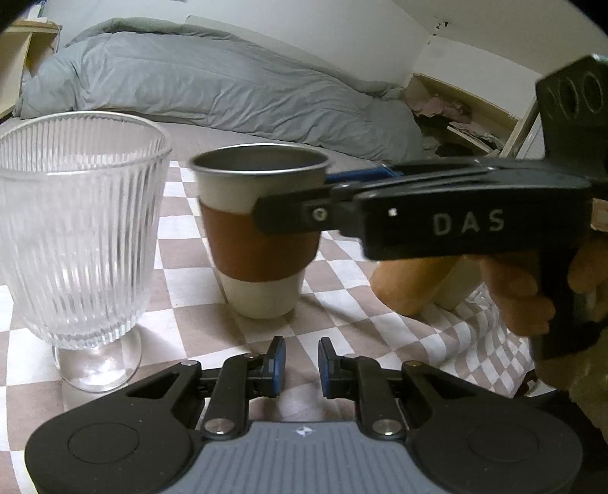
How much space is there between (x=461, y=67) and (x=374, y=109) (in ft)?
2.26

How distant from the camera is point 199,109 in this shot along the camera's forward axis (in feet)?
2.50

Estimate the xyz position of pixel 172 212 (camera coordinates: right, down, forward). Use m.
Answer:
(-0.129, -0.064, 0.255)

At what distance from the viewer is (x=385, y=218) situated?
7.6cm

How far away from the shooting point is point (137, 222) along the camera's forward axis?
0.08 m

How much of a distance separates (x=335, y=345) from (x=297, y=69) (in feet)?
4.23

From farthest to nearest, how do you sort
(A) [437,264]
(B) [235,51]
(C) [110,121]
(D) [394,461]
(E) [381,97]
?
(E) [381,97] → (B) [235,51] → (A) [437,264] → (C) [110,121] → (D) [394,461]

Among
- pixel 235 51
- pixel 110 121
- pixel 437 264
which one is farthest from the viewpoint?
pixel 235 51

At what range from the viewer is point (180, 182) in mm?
303

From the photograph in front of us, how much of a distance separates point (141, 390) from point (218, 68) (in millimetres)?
1058

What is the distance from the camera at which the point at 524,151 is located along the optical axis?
3.362ft

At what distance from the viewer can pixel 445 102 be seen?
1.44m

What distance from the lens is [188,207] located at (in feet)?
0.89

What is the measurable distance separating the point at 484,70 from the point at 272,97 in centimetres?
131.1

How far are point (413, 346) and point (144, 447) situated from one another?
24.3 centimetres

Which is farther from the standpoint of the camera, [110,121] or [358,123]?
[358,123]

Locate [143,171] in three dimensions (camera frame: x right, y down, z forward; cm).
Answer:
(-4.6, -3.1, 6.9)

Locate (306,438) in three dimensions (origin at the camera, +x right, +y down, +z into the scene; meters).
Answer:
(0.001, 0.037, 0.057)

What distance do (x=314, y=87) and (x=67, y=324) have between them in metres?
1.31

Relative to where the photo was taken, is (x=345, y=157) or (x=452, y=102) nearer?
(x=345, y=157)

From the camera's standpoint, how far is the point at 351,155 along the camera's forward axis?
1.18m

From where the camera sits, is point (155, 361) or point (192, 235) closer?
point (155, 361)

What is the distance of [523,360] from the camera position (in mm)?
421
